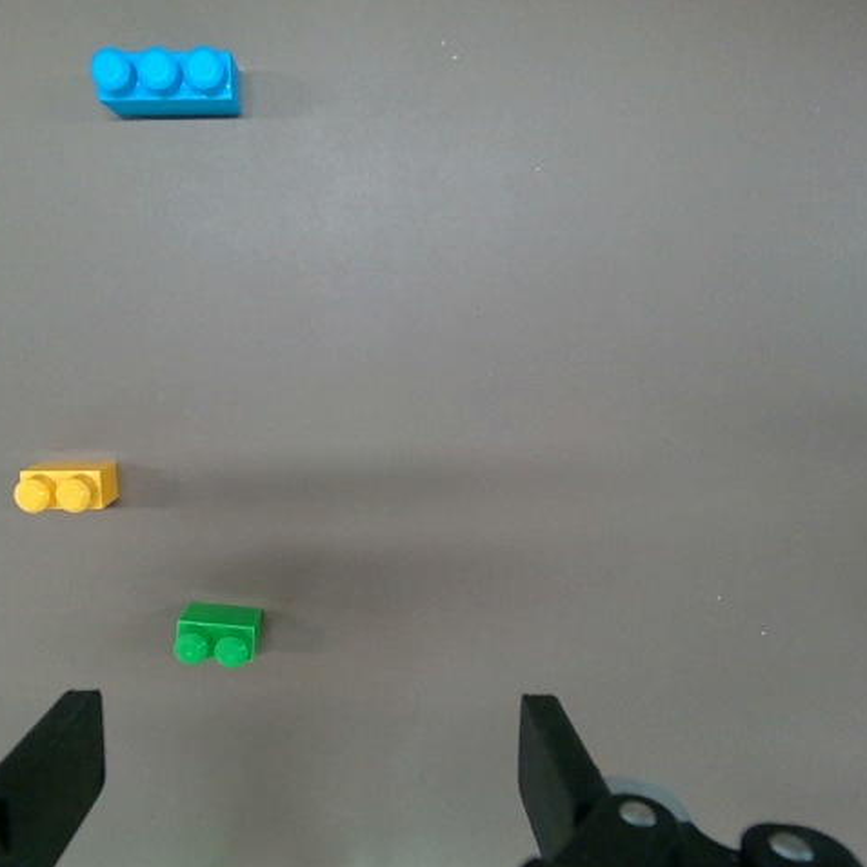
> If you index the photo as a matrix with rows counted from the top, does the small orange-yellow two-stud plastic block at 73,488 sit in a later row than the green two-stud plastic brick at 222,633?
no
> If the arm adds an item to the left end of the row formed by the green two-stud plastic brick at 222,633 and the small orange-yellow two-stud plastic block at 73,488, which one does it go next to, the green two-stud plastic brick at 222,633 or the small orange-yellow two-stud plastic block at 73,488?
the small orange-yellow two-stud plastic block
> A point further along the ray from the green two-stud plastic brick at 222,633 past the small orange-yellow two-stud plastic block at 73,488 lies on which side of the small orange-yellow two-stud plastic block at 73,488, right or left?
left
